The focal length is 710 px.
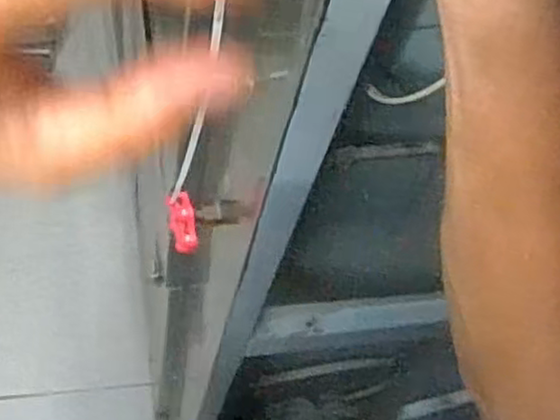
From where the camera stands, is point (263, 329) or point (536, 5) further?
point (263, 329)

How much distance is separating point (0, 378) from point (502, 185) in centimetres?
146.9

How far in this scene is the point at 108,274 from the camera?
1.59 m

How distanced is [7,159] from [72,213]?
146.0 centimetres

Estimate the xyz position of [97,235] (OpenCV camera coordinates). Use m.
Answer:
(-0.423, 0.061, 1.584)

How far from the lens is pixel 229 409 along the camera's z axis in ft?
4.22

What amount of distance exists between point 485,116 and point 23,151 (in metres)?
0.17

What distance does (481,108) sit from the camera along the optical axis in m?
0.26

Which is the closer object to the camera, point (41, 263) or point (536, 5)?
point (536, 5)

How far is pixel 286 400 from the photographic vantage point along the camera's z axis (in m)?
1.30

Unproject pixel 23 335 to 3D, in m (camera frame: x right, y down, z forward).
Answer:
(-0.581, 0.286, 1.529)

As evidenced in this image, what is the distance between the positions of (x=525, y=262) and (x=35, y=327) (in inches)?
56.10

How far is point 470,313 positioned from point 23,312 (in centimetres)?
139.4

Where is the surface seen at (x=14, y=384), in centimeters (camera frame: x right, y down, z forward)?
(-59.5, 39.2, 150.9)

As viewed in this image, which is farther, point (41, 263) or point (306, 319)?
point (41, 263)

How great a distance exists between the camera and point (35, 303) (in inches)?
60.66

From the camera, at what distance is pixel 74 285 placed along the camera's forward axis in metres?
1.57

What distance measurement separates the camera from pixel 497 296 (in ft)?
1.00

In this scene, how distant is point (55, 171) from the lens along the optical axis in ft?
0.56

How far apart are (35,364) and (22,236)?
290mm

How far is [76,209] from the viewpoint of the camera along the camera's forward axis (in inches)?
61.67

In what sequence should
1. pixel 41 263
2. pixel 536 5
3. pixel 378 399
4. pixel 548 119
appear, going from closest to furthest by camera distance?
pixel 536 5 < pixel 548 119 < pixel 378 399 < pixel 41 263

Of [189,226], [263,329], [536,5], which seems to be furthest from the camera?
[263,329]
